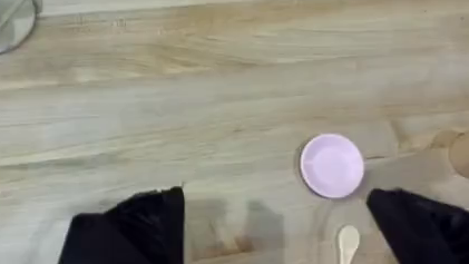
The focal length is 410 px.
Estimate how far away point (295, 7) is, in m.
0.445
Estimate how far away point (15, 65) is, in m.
0.381
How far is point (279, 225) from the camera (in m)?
0.380
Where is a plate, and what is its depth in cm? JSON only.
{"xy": [330, 164], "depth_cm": 40.0}
